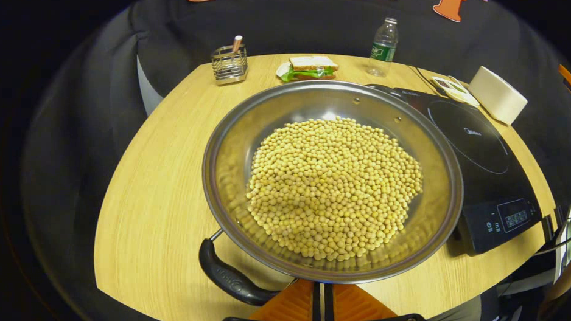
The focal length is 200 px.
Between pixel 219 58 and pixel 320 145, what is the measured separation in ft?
1.27

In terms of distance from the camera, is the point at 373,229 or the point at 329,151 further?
the point at 329,151

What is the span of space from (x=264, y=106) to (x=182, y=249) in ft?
0.73

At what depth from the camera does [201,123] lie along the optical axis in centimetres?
35.5

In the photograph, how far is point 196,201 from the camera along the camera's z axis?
0.763ft

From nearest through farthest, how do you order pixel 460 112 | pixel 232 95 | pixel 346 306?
pixel 346 306 < pixel 460 112 < pixel 232 95

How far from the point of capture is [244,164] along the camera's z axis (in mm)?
217

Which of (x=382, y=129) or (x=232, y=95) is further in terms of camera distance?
(x=232, y=95)

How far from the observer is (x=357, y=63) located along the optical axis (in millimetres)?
562

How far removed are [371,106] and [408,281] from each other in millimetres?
257

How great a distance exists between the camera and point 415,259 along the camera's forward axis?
0.331ft

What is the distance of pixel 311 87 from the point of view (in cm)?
24.6

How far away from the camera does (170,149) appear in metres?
0.31

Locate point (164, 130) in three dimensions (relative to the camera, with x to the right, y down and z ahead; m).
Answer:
(-0.261, -0.081, 0.358)

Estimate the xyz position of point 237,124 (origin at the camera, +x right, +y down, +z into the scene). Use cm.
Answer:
(-5.5, -4.7, 21.5)

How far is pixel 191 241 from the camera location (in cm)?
19.4

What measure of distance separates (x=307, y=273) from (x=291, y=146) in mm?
168
